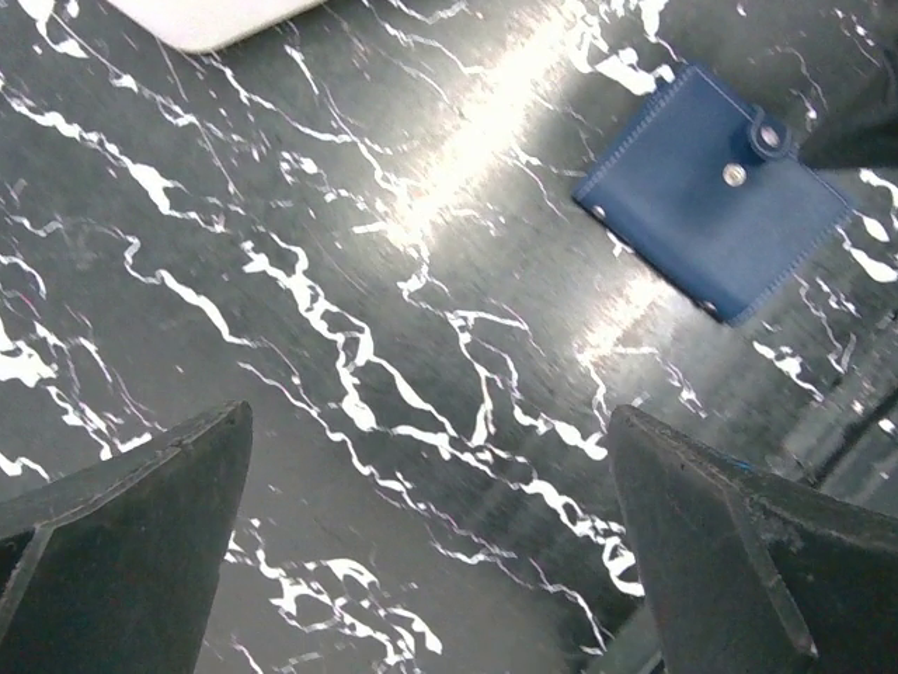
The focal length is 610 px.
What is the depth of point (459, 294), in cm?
31.5
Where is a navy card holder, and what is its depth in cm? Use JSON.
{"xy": [700, 188], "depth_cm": 28.3}
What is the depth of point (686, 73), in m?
0.277
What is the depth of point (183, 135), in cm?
31.5
